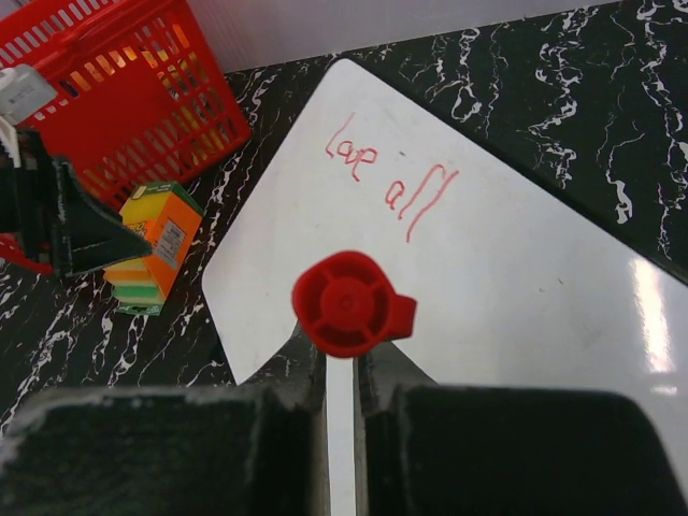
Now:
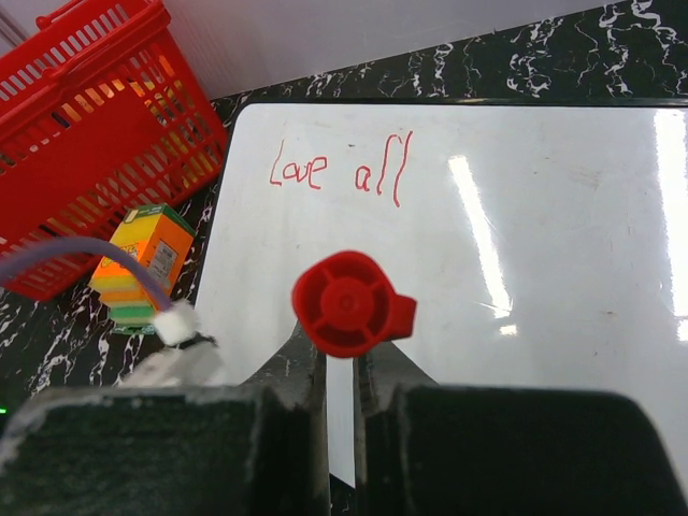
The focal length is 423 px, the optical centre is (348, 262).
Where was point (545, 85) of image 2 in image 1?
[576, 79]
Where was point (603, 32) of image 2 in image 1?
[641, 25]
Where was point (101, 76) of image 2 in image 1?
[112, 44]
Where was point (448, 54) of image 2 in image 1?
[474, 39]
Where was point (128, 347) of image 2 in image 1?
[132, 327]
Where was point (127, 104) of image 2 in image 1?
[138, 75]
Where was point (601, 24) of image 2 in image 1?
[639, 16]
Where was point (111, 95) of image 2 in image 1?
[122, 64]
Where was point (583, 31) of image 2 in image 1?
[619, 23]
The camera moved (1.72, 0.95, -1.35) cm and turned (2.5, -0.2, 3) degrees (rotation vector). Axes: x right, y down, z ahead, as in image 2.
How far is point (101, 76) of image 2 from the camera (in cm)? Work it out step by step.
Match in image 1: (112, 44)
Lens distortion: small
Corrected for the turn = (112, 44) rotated by (-2.5, 0.2, -3) degrees = (108, 79)
Parallax in x = 108 - 101 = 7 px, too small to triangulate
Depth by eye ≈ 48.3 cm
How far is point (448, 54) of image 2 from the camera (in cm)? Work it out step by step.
Match in image 1: (474, 39)
Lens distortion: small
Corrected for the turn = (474, 39) rotated by (-2.5, 0.2, -3) degrees = (462, 56)
Parallax in x = 462 - 448 = 14 px
Pixels from centre = 462 - 348 = 114 px
Depth = (focal length × move right - pixels from centre × move ahead) / parallax = (423 × 1.72 - 114 × (-1.35)) / 14 = (727.56 - (-153.9)) / 14 = 881.46 / 14 = 63.0 cm
